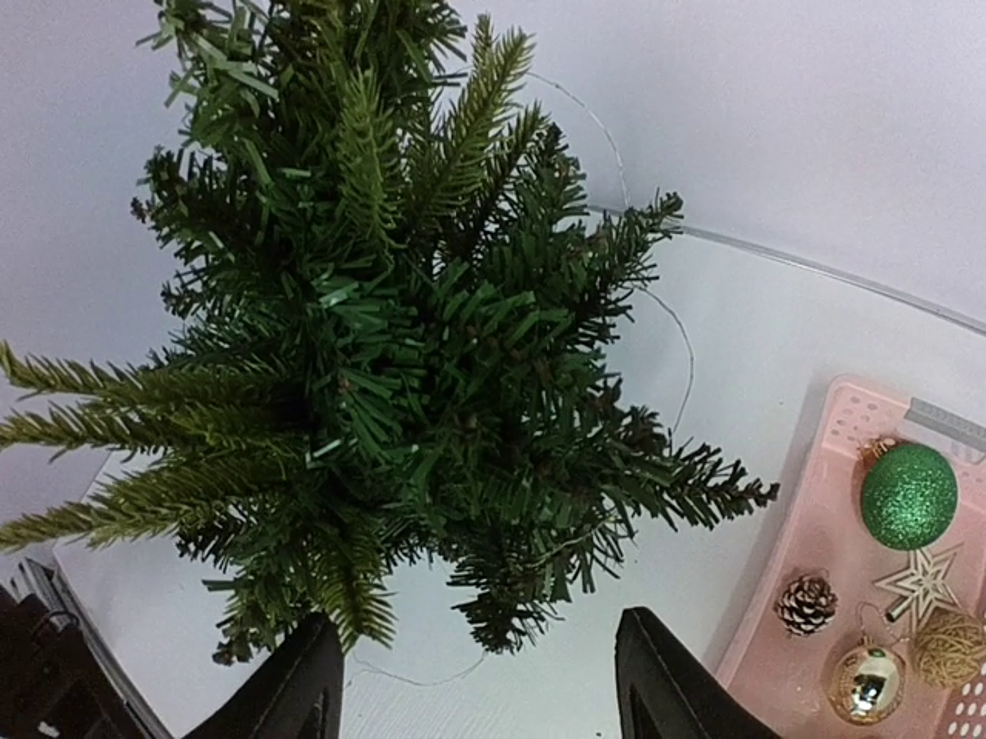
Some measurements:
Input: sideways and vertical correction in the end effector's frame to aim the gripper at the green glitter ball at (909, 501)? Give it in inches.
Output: The alignment correction needed for the green glitter ball at (909, 501) in gripper coordinates is 11 in to the right and 4 in down.
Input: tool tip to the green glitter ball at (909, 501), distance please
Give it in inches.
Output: Around 13 in to the green glitter ball at (909, 501).
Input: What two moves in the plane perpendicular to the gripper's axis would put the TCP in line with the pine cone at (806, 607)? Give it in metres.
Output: Aligning the claw with the pine cone at (806, 607) in the gripper frame takes 0.22 m to the right and 0.18 m down.
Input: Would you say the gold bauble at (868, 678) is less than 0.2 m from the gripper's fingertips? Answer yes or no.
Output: no
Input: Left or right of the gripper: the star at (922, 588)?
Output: Right, that's it.
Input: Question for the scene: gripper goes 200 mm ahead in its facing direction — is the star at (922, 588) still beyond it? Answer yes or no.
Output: no
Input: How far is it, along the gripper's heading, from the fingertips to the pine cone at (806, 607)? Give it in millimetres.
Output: Close to 119 mm.
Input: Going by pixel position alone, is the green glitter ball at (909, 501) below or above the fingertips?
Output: The green glitter ball at (909, 501) appears above the fingertips in the camera image.
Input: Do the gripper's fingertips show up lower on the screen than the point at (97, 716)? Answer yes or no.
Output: No.
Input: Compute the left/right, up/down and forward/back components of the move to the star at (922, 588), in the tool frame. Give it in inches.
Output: The hand-frame displacement from the fingertips to the star at (922, 588) is 13 in to the right, 7 in down and 4 in forward.
